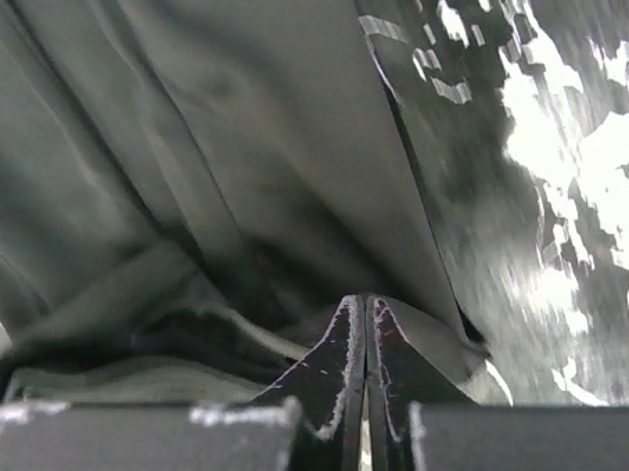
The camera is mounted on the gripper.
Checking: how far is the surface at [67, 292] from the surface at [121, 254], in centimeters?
Roughly 3.8cm.
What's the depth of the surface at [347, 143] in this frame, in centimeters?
Roughly 21.9cm from the viewpoint.
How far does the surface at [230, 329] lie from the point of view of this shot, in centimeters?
Maybe 26.4cm.
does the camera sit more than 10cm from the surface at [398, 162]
Yes
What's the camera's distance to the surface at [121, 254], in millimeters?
Somewhere near 270mm.
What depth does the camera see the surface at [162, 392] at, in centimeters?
The surface at [162, 392] sits about 25.9cm away.
